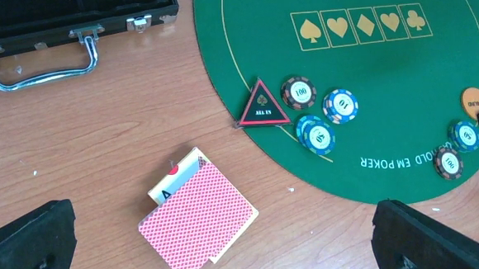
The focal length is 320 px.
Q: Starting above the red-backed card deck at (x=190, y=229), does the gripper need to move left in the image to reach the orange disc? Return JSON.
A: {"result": "no"}
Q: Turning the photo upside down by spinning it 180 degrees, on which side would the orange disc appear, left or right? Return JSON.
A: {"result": "left"}
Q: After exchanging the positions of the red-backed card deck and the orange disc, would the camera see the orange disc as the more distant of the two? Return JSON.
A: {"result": "no"}
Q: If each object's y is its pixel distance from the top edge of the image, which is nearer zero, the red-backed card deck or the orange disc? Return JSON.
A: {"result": "the orange disc"}
